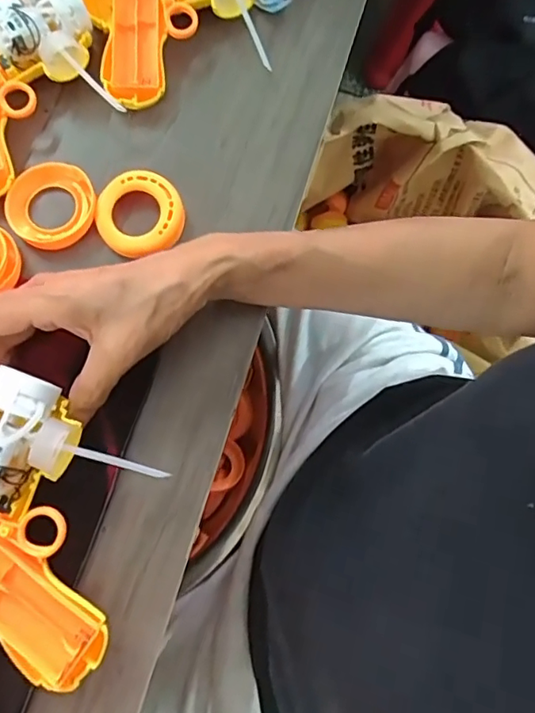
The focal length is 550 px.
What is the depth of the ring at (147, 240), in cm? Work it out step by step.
Endpoints: (94, 216), (185, 216)
True span ≈ 6.0 cm
Span in pixels = 185 - 94 = 91 px
Distance = focal length · true span / span in pixels = 550 · 6.0 / 91 = 36.3 cm
